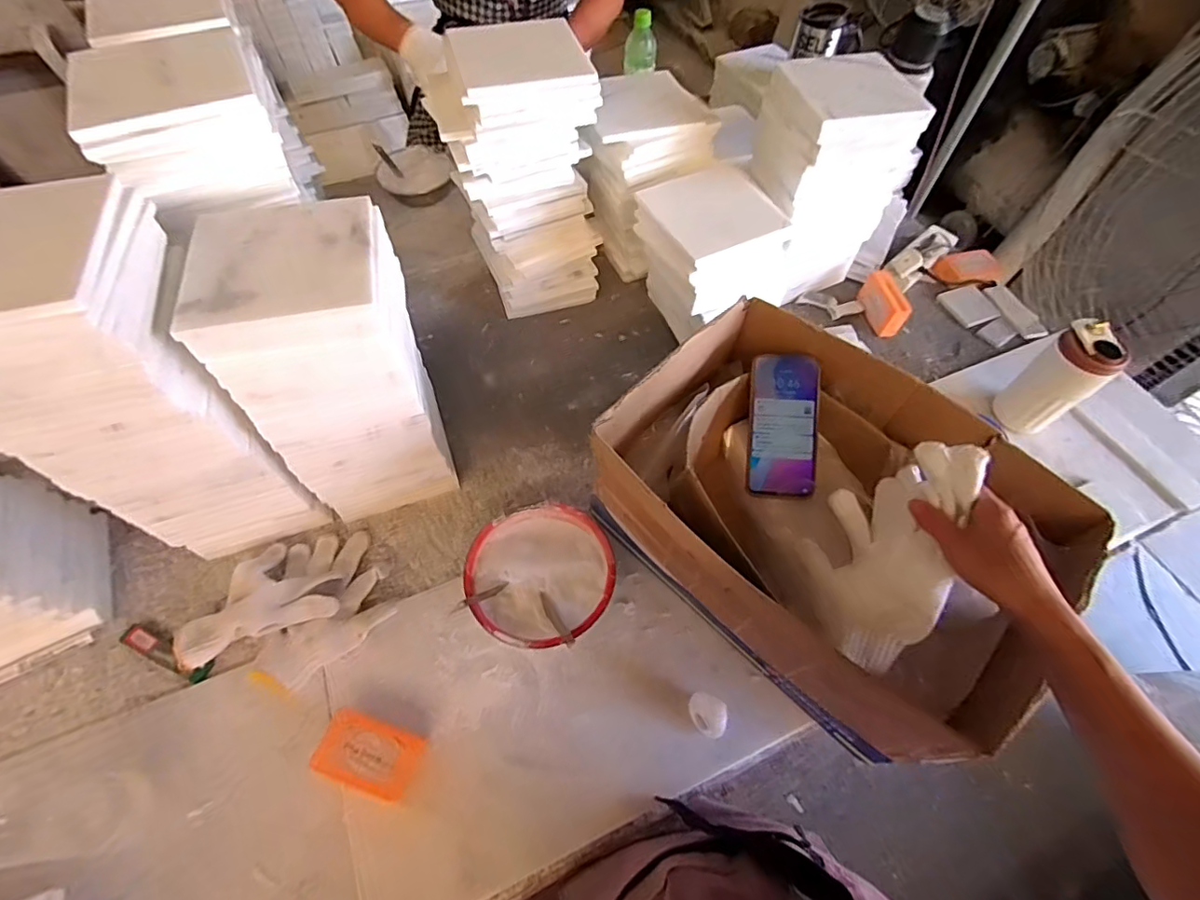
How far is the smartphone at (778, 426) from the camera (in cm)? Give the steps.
Opposite edges: (785, 354), (781, 496)
Physical span across the view ≈ 16.5 cm
Span in the image = √((785 - 781)² + (496 - 354)²) = 142 px
Focal length ≈ 530 px
Depth = focal length × physical span / span in the image = 530 × 16.5 / 142 = 61.6 cm
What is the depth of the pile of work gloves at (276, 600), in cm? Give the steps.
Opposite edges: (171, 647), (382, 573)
Physical span across the view ≈ 26.3 cm
Span in the image = √((382 - 171)² + (647 - 573)²) = 224 px
Depth = focal length × physical span / span in the image = 530 × 26.3 / 224 = 62.2 cm
